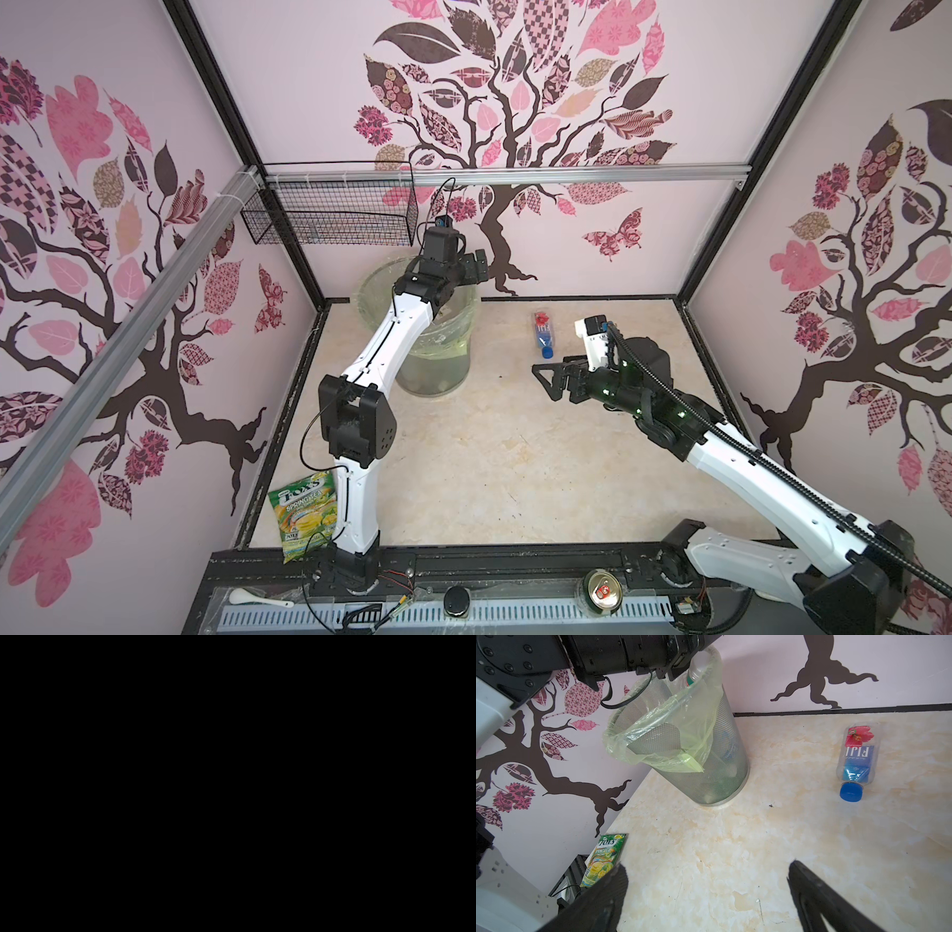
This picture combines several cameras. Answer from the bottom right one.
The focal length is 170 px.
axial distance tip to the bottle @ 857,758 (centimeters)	22.5
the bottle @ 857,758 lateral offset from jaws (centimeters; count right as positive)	28.2
